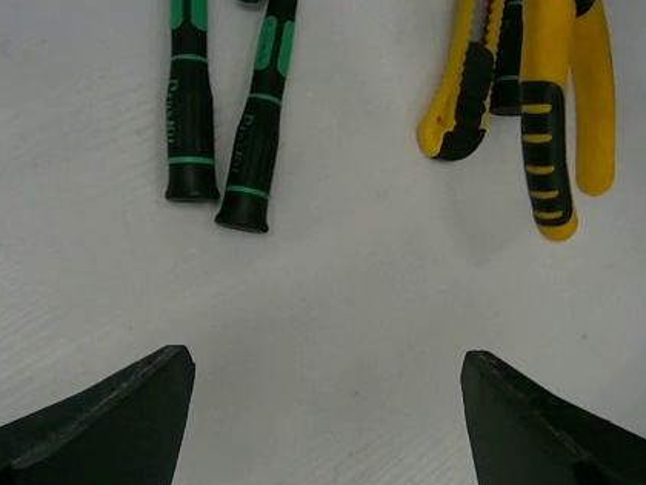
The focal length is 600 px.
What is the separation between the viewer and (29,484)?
0.075 m

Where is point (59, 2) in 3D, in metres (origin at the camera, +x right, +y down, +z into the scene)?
(-0.085, -0.077, 0.202)

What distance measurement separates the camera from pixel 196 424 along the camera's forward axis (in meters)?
0.222

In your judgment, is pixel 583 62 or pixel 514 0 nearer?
pixel 583 62

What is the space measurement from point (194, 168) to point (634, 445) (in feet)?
0.531

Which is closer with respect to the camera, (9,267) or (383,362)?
(9,267)

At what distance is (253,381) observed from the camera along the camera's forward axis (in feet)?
0.759

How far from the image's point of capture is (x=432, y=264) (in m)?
0.268

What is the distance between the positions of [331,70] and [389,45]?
0.099 feet

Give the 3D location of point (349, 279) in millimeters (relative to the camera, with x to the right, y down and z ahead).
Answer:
(11, 16, 250)

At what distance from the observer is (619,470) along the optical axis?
2.78 inches

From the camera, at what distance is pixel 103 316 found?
0.682 ft

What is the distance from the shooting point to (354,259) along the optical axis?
0.822 feet

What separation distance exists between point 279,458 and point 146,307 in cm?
8.1

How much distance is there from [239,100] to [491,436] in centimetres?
15.7

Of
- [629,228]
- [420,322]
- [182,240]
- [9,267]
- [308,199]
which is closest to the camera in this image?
[9,267]

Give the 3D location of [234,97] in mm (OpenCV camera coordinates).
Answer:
(-32, -53, 228)

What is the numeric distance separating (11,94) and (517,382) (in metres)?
0.175

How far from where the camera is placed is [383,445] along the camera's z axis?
25.8 cm

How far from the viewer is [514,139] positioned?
28.8 centimetres

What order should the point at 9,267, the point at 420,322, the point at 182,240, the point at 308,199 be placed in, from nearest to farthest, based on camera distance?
the point at 9,267 → the point at 182,240 → the point at 308,199 → the point at 420,322

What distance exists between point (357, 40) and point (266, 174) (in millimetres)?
73

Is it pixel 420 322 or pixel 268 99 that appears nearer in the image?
pixel 268 99
